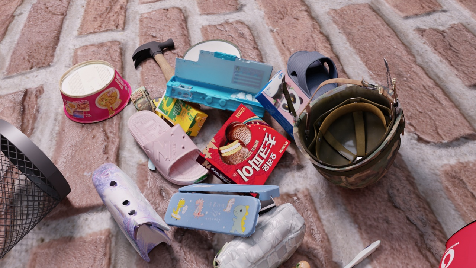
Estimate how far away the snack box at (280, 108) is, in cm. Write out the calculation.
Edge pixels: (255, 96), (293, 137)
Physical span across the line of sight ≈ 12.4 cm
Span in the image = √((293 − 255)² + (137 − 96)²) = 56 px
Focal length ≈ 340 px
Depth = focal length × physical span ÷ span in the image = 340 × 12.4 ÷ 56 = 75.3 cm
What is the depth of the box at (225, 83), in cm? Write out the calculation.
Edge pixels: (165, 89), (264, 109)
Physical span across the line of sight ≈ 22.8 cm
Span in the image = √((264 − 165)² + (109 − 89)²) = 101 px
Depth = focal length × physical span ÷ span in the image = 340 × 22.8 ÷ 101 = 76.8 cm
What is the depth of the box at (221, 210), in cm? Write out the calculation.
Edge pixels: (168, 204), (273, 207)
Physical span across the line of sight ≈ 18.3 cm
Span in the image = √((273 − 168)² + (207 − 204)²) = 105 px
Depth = focal length × physical span ÷ span in the image = 340 × 18.3 ÷ 105 = 59.3 cm
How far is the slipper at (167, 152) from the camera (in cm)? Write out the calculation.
Edge pixels: (139, 111), (198, 182)
Physical span across the line of sight ≈ 20.0 cm
Span in the image = √((198 − 139)² + (182 − 111)²) = 92 px
Depth = focal length × physical span ÷ span in the image = 340 × 20.0 ÷ 92 = 73.9 cm
